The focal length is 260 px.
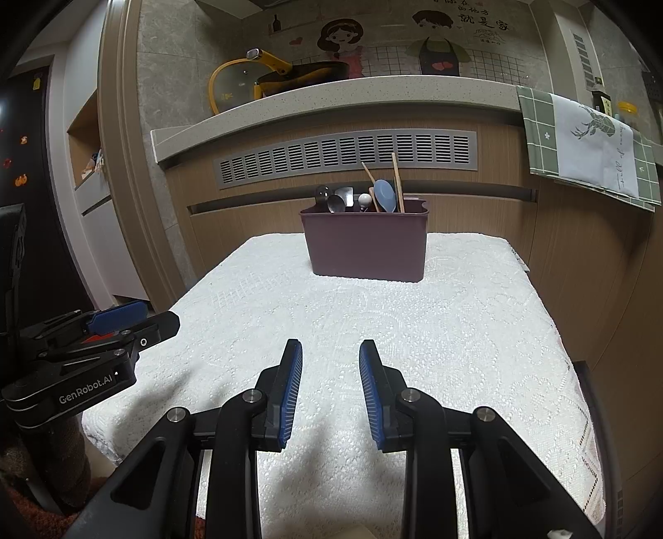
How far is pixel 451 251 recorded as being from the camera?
42.2 centimetres

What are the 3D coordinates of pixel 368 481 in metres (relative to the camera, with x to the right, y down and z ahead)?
(0.028, 0.147, 0.143)

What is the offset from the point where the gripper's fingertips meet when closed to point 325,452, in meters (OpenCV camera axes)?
(-0.005, 0.099, 0.041)

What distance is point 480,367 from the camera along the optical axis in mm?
213

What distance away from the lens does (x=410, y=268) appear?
13.78 inches

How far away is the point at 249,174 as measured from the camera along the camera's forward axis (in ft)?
1.755

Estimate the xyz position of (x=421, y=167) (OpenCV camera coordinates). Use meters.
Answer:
(0.177, -0.220, 0.436)

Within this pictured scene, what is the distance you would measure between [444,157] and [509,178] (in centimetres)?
14.4

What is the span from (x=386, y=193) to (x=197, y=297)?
35.6cm

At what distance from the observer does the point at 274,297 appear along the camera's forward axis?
37.3cm

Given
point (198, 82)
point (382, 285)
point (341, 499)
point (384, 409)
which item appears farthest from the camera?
point (198, 82)

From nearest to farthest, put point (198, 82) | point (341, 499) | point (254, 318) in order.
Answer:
point (341, 499)
point (254, 318)
point (198, 82)

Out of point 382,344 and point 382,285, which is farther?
point 382,285

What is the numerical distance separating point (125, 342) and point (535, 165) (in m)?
0.585

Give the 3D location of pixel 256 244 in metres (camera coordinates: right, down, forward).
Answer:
(-0.170, -0.083, 0.566)

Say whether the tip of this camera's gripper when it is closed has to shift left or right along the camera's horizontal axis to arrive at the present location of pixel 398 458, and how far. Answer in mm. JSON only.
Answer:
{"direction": "right", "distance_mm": 51}

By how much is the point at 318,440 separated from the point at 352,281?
0.245 m

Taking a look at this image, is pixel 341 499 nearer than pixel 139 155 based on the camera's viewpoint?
Yes

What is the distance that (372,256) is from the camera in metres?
0.359

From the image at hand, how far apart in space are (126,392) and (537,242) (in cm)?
78.3

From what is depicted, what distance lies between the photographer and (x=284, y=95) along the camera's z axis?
15.81 inches

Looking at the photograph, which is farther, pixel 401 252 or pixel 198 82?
pixel 198 82

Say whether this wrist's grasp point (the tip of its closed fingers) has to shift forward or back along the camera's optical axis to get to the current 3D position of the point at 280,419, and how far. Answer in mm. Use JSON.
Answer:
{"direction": "back", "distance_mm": 58}

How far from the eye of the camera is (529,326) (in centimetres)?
23.8

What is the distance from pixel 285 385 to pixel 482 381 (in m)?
0.206

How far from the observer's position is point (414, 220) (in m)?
0.309

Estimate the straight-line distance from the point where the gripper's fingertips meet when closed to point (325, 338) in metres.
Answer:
0.160
